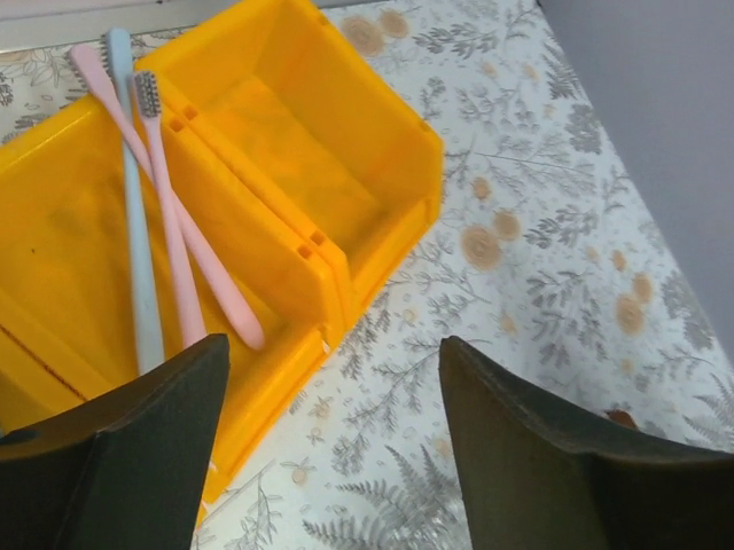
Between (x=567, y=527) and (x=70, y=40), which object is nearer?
(x=567, y=527)

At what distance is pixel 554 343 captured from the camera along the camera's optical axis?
430mm

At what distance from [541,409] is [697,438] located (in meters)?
0.51

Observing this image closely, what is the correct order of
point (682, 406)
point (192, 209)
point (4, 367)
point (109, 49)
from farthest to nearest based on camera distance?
point (682, 406), point (192, 209), point (109, 49), point (4, 367)

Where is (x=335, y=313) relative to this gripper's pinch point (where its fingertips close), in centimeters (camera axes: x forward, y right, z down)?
(12.8, -0.8, 0.1)

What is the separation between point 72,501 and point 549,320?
42.1cm

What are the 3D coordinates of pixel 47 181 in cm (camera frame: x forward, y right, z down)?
(23.1, -15.6, -4.6)

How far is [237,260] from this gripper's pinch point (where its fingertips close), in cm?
15.1

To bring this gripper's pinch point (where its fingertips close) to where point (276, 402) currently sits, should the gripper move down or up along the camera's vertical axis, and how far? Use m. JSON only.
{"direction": "down", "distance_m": 0.049}

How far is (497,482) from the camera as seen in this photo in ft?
0.32

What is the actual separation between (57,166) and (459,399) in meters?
0.22

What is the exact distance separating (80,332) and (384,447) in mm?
200

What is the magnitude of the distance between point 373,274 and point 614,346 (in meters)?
0.28

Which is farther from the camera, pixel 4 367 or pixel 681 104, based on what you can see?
pixel 681 104

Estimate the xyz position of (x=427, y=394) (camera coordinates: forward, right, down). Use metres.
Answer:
(0.356, 0.043, 0.086)

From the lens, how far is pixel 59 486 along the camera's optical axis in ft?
0.20

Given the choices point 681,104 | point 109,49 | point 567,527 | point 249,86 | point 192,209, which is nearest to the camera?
point 567,527

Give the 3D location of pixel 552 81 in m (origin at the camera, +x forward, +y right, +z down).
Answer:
(0.530, 0.195, -0.204)

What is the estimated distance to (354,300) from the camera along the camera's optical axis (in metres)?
0.30

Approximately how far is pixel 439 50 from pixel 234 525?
1.381 ft

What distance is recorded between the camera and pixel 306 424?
1.009ft

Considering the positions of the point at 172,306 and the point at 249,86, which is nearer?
the point at 172,306

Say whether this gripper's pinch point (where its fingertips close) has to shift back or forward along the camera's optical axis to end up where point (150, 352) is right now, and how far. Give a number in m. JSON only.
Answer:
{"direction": "forward", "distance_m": 0.104}

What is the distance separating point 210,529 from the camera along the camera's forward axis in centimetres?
26.6

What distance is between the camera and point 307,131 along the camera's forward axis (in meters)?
0.36

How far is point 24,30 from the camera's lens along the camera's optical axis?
11.50 inches

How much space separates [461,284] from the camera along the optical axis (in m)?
0.40
